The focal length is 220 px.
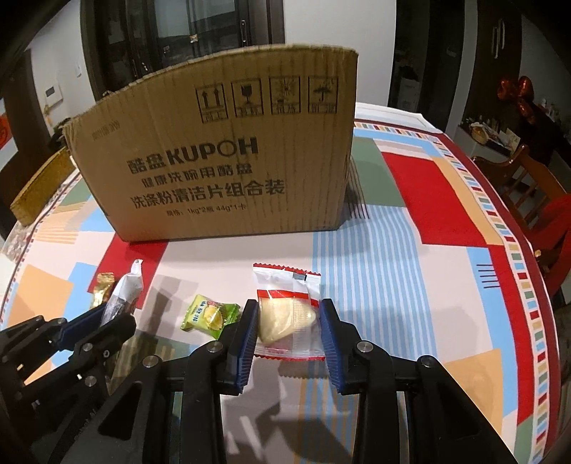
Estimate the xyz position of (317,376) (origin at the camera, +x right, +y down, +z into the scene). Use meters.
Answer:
(0.019, 0.086, 0.126)

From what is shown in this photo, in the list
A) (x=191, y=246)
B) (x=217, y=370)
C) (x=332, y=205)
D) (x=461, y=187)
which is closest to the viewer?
(x=217, y=370)

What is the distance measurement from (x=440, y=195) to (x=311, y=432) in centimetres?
29.5

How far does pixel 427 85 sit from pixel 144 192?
11.548 ft

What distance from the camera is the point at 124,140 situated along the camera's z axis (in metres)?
0.11

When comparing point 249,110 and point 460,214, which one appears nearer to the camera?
point 249,110

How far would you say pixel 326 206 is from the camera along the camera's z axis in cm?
17.3

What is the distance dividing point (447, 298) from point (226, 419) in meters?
0.20

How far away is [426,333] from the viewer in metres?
0.14

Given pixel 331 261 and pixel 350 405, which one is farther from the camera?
pixel 331 261

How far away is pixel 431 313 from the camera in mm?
145

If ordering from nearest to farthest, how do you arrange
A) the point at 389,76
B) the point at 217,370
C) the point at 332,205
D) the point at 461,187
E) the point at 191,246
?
the point at 217,370 < the point at 332,205 < the point at 191,246 < the point at 461,187 < the point at 389,76

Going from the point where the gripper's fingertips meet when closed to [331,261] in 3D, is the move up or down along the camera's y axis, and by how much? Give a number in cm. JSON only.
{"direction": "up", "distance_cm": 2.4}

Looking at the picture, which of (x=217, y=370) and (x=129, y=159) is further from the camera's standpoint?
(x=129, y=159)

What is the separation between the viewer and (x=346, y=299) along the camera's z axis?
0.525 ft

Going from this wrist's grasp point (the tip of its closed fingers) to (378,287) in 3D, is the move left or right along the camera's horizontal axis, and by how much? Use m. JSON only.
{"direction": "right", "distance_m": 0.070}

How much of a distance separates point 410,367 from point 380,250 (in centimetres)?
13.2

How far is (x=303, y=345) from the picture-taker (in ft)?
0.34

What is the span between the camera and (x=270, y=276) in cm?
13.3

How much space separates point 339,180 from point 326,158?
0.073 feet

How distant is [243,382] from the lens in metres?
0.07

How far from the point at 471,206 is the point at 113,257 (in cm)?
46.0

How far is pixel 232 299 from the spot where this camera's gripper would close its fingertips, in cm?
5.7

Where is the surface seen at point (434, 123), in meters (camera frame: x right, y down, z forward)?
(1.892, -1.589, 2.068)

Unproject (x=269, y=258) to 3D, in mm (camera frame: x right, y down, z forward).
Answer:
(-16, 11, 186)

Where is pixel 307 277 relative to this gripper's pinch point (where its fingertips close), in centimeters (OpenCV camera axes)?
(1.1, -1.7, 0.6)

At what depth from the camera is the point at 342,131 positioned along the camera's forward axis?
0.12 meters
